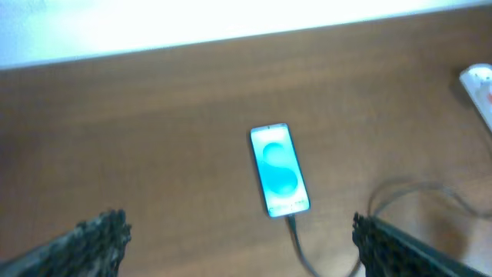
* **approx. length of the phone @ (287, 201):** 16.5 cm
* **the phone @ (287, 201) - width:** 7.4 cm
